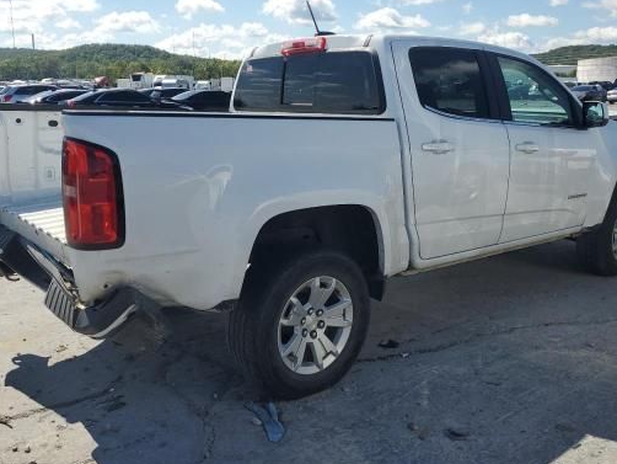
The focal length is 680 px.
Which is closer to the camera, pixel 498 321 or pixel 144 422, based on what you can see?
pixel 144 422

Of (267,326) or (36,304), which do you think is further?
(36,304)

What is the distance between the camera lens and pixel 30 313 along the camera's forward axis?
16.9 feet

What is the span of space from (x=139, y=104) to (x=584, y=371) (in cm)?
377

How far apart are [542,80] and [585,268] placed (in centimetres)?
190

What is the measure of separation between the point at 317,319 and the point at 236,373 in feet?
2.33

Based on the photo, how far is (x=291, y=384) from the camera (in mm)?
3635

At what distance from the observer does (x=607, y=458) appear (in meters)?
3.19

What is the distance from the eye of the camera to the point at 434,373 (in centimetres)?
409

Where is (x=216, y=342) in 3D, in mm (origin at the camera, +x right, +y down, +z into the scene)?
(-619, 747, 4595)

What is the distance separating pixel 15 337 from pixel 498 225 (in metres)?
3.41

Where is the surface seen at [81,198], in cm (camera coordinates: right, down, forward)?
(-97, -14, 291)

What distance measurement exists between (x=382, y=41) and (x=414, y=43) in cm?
25

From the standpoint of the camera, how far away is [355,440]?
131 inches

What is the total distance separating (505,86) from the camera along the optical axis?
4.82 metres

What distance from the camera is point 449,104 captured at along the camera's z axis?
437 cm

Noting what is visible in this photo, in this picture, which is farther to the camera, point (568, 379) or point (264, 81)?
point (264, 81)

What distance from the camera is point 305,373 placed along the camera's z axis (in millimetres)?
3717

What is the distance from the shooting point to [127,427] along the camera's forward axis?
3.47 m

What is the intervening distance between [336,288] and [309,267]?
31 cm

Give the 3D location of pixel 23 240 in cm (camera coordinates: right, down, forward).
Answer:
(-167, 5, 398)

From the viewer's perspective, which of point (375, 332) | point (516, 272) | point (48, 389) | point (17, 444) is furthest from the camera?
point (516, 272)

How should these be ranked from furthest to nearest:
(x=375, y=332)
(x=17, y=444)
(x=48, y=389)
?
(x=375, y=332) > (x=48, y=389) > (x=17, y=444)
